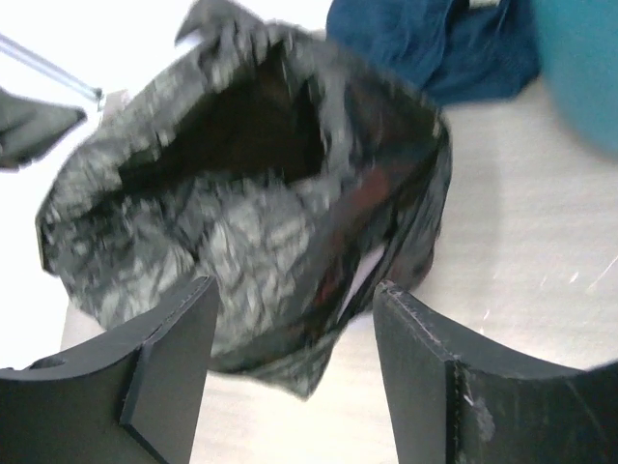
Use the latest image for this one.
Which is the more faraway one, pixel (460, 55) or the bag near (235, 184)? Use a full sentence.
Measured from the camera, the farther of pixel (460, 55) and the bag near (235, 184) is pixel (460, 55).
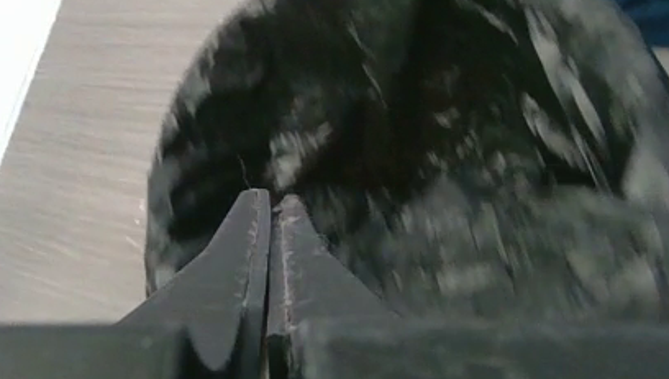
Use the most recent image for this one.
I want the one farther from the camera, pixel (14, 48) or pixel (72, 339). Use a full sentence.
Given pixel (14, 48) and pixel (72, 339), the farther one from the lens is pixel (14, 48).
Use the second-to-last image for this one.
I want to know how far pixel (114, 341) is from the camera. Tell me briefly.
The camera depth at pixel (114, 341) is 0.088 m.
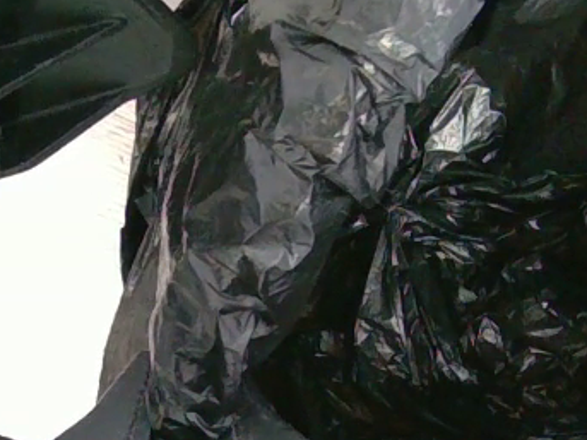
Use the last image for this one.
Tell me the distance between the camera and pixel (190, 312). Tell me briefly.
Looking through the camera, pixel (190, 312) is about 0.098 m away.
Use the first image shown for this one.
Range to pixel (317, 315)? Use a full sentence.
The estimated depth of pixel (317, 315) from the camera is 0.246 m.
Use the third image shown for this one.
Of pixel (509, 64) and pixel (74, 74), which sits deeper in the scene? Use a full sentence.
Comparing pixel (74, 74) and pixel (509, 64), the more distant object is pixel (509, 64).
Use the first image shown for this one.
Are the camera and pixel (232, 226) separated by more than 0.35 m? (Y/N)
N
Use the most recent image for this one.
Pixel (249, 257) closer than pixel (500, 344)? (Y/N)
Y
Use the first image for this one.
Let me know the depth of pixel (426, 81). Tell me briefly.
Looking through the camera, pixel (426, 81) is about 0.461 m away.
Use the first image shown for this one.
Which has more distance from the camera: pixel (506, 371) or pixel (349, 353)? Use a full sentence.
Of pixel (349, 353) and pixel (506, 371), the one with the larger depth is pixel (349, 353).
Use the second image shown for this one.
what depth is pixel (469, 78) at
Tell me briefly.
Pixel (469, 78) appears at a camera distance of 0.443 m.
